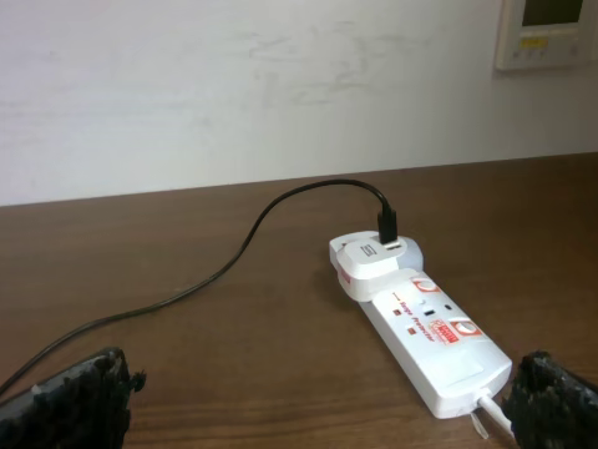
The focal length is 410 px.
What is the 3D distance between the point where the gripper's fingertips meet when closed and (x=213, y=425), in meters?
0.22

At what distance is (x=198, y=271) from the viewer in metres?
0.43

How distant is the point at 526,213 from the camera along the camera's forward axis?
1.573 feet

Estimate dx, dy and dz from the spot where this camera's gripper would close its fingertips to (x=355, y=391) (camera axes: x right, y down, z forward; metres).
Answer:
(0.035, 0.085, 0.193)

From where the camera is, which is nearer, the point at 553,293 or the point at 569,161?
the point at 553,293

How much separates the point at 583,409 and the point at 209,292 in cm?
36.5

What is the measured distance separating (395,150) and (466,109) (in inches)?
4.70

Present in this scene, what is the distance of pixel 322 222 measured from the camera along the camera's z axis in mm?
504

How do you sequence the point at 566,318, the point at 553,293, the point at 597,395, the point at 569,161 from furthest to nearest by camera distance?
the point at 569,161
the point at 553,293
the point at 566,318
the point at 597,395

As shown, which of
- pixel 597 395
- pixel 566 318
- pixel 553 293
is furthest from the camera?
pixel 553 293

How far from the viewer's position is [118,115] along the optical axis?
1.870 ft

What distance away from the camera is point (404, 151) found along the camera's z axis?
0.61 meters

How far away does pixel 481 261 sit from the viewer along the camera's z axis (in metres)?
0.41

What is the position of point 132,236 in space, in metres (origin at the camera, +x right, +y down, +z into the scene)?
(-0.204, 0.015, 0.512)

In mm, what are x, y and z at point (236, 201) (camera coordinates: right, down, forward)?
(-87, -32, 577)

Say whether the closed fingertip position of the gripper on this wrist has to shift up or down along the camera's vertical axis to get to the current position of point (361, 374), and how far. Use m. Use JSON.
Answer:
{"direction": "down", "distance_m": 0.078}

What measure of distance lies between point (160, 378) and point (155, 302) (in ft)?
0.32

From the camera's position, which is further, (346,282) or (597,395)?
(346,282)

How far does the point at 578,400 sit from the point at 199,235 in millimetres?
464

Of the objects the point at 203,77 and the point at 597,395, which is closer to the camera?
the point at 597,395

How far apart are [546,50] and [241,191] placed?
1.552 feet

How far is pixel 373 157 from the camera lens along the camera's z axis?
0.62 meters

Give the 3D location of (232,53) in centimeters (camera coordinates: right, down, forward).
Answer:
(-8.7, -22.6, 53.7)

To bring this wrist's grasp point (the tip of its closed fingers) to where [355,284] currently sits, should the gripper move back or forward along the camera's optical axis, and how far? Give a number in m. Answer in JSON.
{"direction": "forward", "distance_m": 0.233}

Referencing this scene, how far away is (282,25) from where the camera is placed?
52.3cm

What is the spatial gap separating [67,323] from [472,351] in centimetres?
35.0

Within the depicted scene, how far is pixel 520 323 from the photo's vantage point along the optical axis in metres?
0.33
